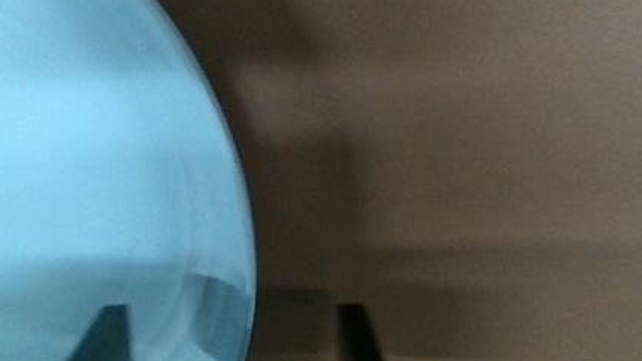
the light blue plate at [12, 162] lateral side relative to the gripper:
Left
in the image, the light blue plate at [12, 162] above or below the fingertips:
Above
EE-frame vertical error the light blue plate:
2 in up
